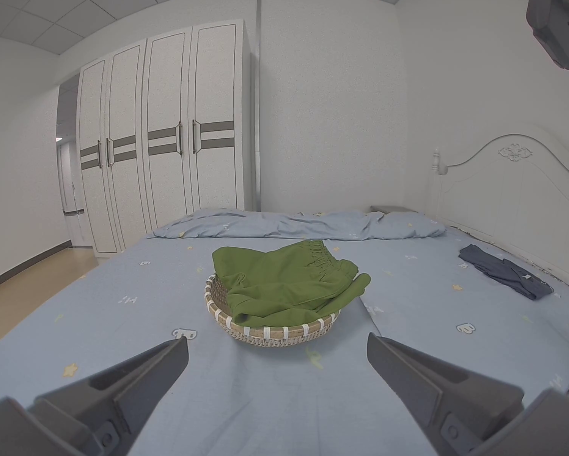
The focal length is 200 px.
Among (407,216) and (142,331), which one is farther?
(407,216)

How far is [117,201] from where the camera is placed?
1.350 metres

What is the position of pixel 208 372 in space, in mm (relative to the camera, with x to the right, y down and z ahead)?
(-117, 223, 247)

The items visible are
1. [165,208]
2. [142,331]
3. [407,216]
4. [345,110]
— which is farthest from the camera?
[345,110]

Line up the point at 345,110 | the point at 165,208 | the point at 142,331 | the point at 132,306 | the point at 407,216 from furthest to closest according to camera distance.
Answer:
the point at 345,110
the point at 165,208
the point at 407,216
the point at 132,306
the point at 142,331

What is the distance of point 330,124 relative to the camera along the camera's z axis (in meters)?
1.758

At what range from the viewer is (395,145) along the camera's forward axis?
182.5 cm

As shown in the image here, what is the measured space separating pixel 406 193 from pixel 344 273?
6.609 feet

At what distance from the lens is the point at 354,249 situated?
0.782m

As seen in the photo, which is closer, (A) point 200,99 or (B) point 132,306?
(B) point 132,306

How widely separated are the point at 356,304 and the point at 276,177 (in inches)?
63.52

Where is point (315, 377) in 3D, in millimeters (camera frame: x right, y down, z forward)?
(48, 225, 248)

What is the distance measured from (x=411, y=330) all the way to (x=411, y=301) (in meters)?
0.116

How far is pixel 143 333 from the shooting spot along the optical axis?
0.999ft

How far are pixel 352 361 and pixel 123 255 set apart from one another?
2.961ft

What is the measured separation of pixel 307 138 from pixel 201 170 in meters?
1.030

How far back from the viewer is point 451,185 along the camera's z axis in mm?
1204

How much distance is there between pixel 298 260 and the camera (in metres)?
0.428

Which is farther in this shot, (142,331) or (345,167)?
(345,167)

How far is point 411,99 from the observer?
162.0 cm

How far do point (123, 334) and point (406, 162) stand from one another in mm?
2440

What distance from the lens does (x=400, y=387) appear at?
59 millimetres

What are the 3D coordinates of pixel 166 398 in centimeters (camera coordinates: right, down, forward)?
(-16.6, 23.7, 19.0)
